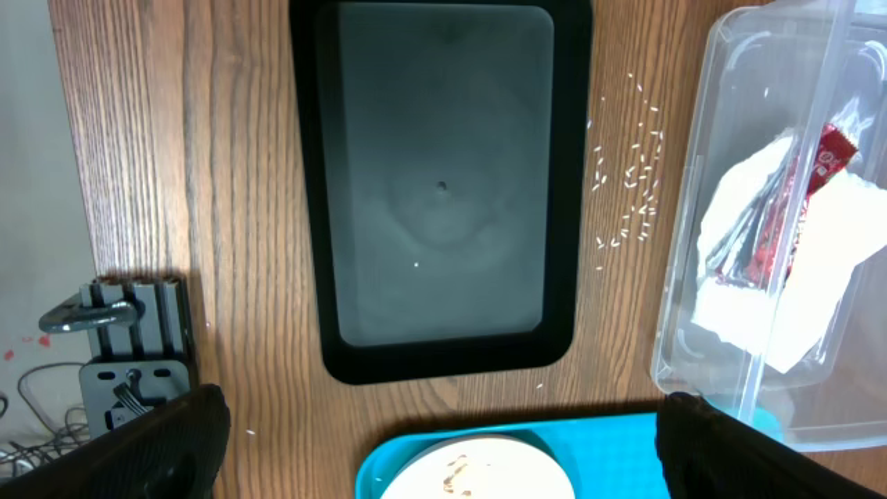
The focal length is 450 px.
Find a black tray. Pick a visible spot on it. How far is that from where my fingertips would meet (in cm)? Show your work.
Where the fingertips would meet: pixel (441, 409), depth ~ 9.5 cm
Black tray: pixel (441, 83), depth ~ 31.6 cm
Ahead = object depth - fingertip depth = 31.6 - 9.5 = 22.1 cm
Right of the fingertips ~ -0.2 cm
Down from the fingertips ~ -15.1 cm
Distance = sqrt(ahead**2 + right**2 + down**2) = sqrt(22.1**2 + (-0.2)**2 + (-15.1)**2) = 26.8 cm
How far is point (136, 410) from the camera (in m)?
0.314
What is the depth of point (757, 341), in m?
0.330
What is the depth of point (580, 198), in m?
0.356
